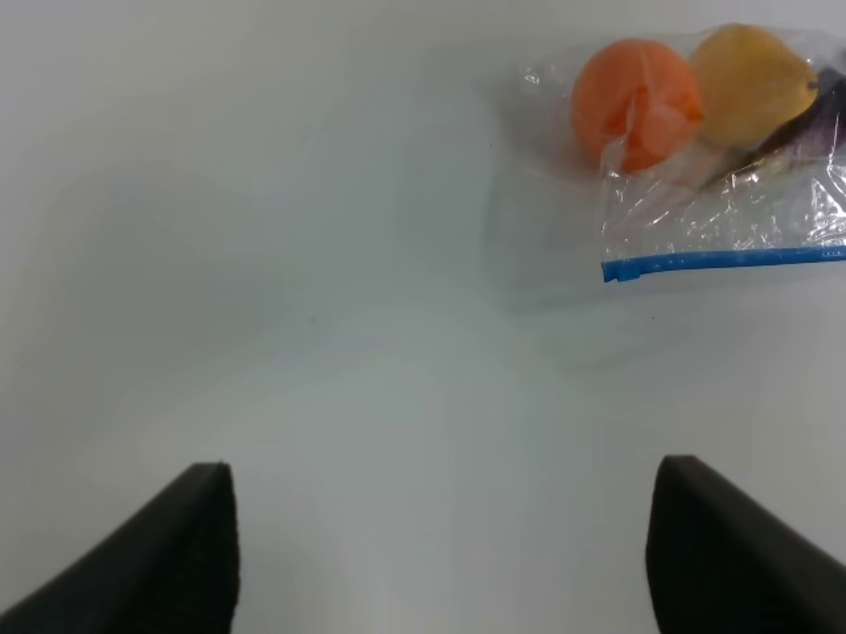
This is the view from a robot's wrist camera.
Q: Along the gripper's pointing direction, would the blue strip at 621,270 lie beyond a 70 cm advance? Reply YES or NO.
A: NO
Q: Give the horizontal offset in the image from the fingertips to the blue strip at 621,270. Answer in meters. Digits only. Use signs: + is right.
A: 0.108
